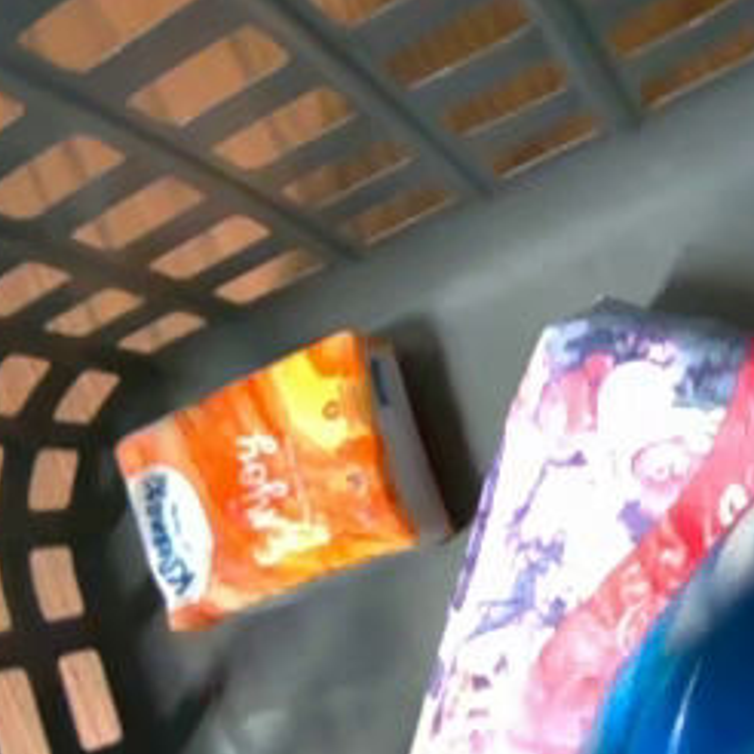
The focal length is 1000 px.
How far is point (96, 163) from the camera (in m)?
0.17
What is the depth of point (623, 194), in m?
0.23
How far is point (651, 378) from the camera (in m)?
0.18
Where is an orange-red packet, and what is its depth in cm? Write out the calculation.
Position in the image: (280, 479)
Edges: (138, 531), (413, 426)
Apparent size = sqrt((413 - 138)**2 + (531 - 426)**2) = 294 px
True size ~ 7.4 cm
Distance = focal length * true size / apparent size = 1000 * 7.4 / 294 = 25.2 cm
